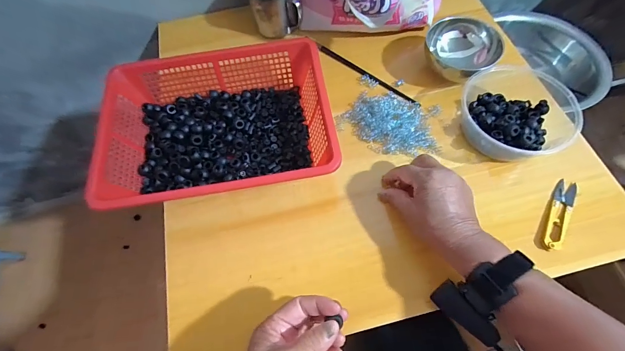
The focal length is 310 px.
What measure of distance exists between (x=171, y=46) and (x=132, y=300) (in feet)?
2.381

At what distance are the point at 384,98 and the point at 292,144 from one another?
159 millimetres

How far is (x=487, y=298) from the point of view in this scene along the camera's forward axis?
0.985 feet

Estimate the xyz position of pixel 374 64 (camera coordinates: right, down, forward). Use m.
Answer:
(0.104, -0.187, 0.525)

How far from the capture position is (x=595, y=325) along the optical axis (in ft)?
0.829

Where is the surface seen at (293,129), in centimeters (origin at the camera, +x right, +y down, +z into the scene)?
(-2.8, -6.8, 46.4)

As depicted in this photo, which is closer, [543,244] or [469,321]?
[469,321]

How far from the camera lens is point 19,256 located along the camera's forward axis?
0.912m

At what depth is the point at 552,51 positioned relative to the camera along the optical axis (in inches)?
27.19

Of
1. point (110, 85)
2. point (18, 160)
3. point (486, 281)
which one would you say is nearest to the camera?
point (486, 281)

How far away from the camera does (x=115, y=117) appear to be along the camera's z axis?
1.411 feet

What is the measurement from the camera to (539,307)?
273mm

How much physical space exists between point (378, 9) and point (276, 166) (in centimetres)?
28.7

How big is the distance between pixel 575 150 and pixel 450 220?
25.4 cm

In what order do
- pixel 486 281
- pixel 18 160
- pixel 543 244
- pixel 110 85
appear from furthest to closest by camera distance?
1. pixel 18 160
2. pixel 110 85
3. pixel 543 244
4. pixel 486 281

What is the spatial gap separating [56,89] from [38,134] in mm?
161

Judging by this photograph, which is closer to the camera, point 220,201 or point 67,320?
point 220,201

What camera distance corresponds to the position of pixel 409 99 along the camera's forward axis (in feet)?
1.598

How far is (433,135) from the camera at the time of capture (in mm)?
455

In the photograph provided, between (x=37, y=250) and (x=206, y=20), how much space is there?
0.896 m

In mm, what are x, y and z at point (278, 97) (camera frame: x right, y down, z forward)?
(-53, -123, 491)

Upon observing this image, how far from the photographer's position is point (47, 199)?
1.001 metres
